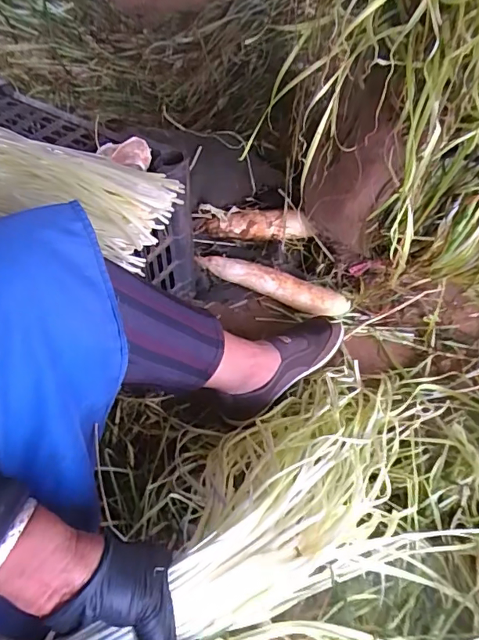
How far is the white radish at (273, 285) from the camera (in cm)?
84.2
